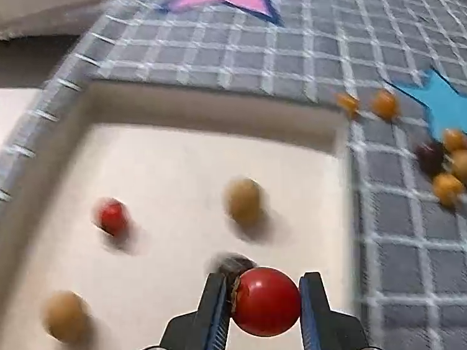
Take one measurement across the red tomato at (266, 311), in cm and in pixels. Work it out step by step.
Physical size ≈ 2.1 cm
Opposite edges: (266, 267), (266, 336)
Apparent size = 336 − 267 = 69 px
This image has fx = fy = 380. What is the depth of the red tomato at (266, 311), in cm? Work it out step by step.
Distance = focal length × physical size / apparent size = 380 × 2.1 / 69 = 11.6 cm
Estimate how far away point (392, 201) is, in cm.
26.9
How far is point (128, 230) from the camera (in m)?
0.231
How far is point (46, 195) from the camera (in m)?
0.235
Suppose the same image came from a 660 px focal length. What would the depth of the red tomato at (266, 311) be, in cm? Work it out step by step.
Distance = focal length × physical size / apparent size = 660 × 2.1 / 69 = 20.1 cm
